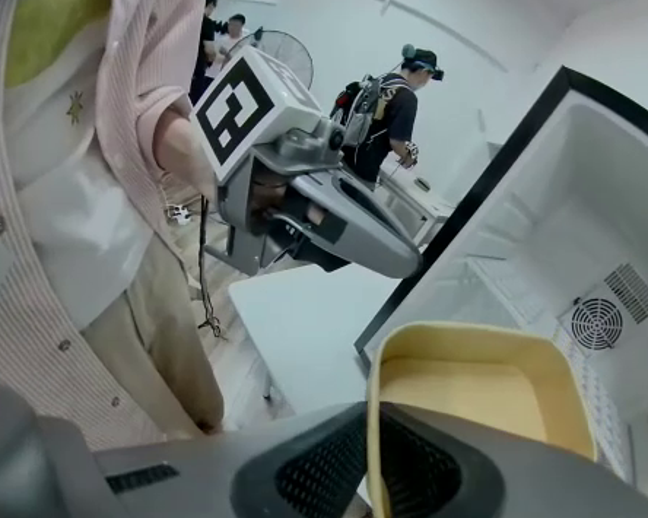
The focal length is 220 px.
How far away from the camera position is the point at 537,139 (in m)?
0.13

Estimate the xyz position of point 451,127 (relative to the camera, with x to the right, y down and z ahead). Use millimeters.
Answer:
(1080, -1257, 1685)

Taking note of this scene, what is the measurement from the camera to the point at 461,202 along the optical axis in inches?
7.70

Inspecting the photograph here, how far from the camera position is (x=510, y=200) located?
0.17 meters

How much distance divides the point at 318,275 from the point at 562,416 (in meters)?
0.47

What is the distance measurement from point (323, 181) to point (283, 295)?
31.3 centimetres

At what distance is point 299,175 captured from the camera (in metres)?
0.14

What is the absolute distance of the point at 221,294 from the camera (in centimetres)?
138.8

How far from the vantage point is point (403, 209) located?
151.6 cm

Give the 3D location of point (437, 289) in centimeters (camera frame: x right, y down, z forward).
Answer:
(13.7, 3.5, 24.1)

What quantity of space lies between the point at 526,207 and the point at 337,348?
1.172 feet

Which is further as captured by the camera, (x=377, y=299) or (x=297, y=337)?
(x=377, y=299)

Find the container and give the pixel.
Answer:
(480, 388)

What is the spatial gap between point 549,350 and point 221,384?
4.055ft

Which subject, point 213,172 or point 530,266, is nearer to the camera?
point 213,172

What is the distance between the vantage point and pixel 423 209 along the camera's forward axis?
1.37 m

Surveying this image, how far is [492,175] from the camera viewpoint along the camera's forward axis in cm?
16.6

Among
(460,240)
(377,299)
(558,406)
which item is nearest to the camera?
(558,406)
